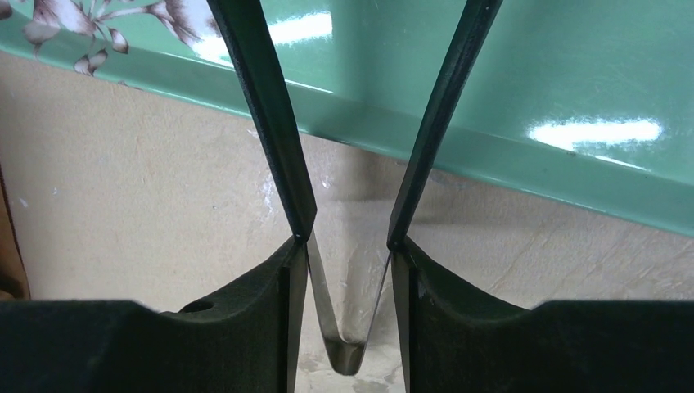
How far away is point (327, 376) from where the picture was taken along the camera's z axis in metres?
0.233

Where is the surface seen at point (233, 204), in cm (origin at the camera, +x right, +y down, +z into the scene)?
(-6.2, 0.2, 18.2)

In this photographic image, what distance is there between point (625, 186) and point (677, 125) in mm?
23

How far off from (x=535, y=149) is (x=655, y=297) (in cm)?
8.7

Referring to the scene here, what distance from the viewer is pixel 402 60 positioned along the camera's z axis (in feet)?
0.403

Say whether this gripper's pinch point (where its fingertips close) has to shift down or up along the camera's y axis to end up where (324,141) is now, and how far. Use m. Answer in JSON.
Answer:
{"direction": "up", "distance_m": 0.041}

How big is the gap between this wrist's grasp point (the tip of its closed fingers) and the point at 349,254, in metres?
0.029

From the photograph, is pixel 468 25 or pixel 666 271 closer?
pixel 468 25

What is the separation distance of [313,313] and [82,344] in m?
0.182

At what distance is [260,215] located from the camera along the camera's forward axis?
7.11 inches

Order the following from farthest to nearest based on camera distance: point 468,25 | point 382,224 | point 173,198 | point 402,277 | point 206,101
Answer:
point 173,198 > point 382,224 > point 206,101 > point 402,277 > point 468,25

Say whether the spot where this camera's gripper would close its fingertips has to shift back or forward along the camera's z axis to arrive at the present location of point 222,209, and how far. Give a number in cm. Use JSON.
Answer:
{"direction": "forward", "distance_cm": 3.6}

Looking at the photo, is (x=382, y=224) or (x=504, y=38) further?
(x=382, y=224)

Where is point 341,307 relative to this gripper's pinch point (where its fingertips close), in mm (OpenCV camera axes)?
(-5, 43, 47)

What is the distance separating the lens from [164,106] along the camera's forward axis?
0.165 metres

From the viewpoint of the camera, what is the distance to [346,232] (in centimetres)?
17.0

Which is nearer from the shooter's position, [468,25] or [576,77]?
[468,25]

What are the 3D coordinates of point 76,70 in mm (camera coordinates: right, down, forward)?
(-113, -53, 142)

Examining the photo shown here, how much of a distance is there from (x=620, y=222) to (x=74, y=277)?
339mm

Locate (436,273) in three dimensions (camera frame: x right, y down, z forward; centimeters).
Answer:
(2.3, 2.0, 9.7)

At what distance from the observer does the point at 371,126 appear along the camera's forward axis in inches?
5.09

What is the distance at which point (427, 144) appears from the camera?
0.345ft

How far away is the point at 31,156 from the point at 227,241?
132 mm

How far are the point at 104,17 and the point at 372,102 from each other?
119 millimetres

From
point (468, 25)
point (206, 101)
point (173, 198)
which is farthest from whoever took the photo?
point (173, 198)

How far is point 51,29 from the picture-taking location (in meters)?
0.154

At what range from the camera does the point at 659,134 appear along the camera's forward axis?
113 millimetres
